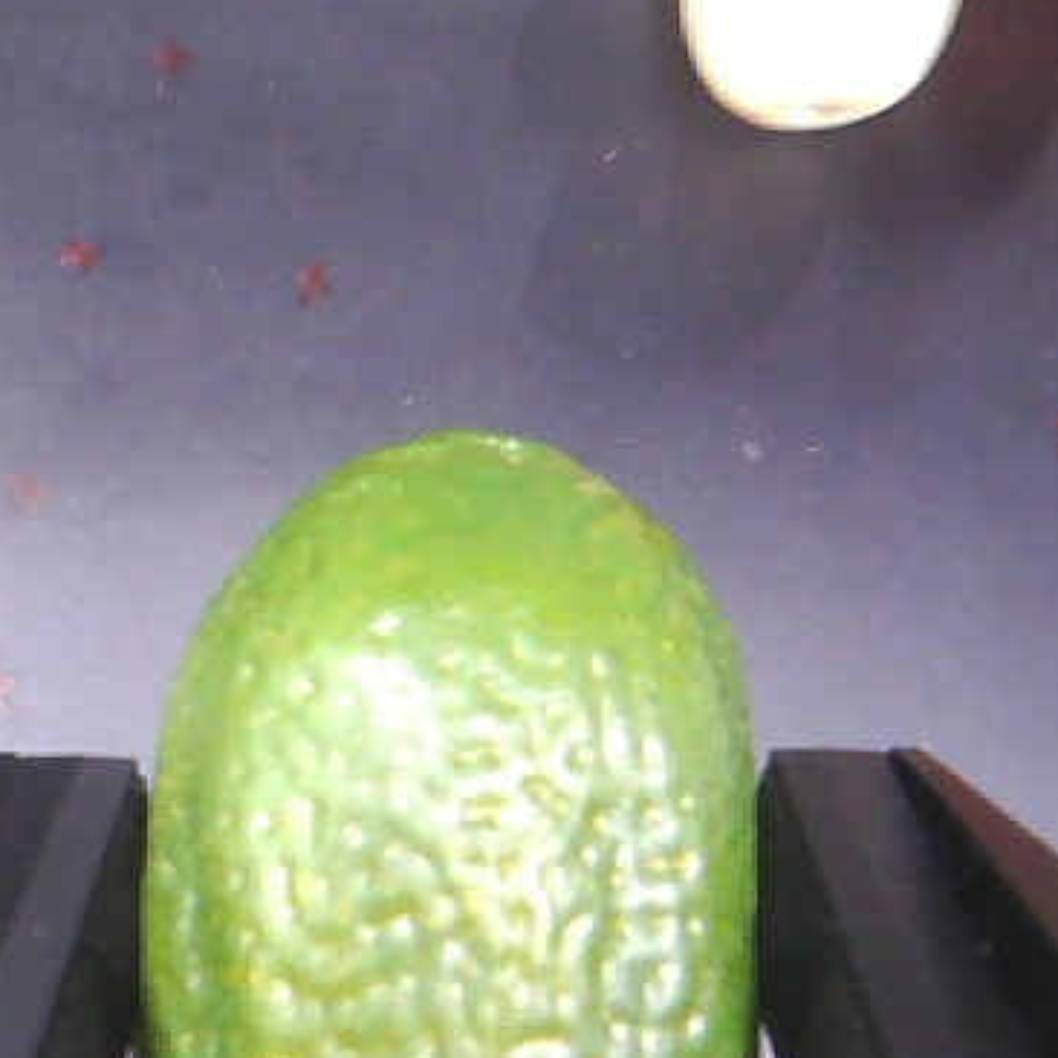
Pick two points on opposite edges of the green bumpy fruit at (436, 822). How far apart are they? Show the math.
Physical span ≈ 4.5 cm
Opposite edges: (151, 822), (753, 822)
Apparent span = 753 - 151 = 602 px
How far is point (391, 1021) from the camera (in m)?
0.092
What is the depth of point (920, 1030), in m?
0.083
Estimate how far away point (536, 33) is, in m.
0.485
